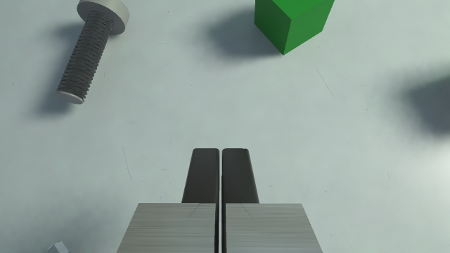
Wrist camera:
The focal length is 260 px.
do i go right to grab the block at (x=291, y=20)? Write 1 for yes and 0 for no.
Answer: 1
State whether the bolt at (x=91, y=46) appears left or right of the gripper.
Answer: Left.
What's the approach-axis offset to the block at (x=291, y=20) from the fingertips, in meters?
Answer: 0.092 meters.
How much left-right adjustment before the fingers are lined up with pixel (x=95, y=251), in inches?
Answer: 3.3 inches to the left.
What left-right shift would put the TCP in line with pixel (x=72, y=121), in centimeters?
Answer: 11.8 centimeters to the left.
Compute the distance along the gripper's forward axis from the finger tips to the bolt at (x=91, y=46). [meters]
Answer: 0.110 meters.
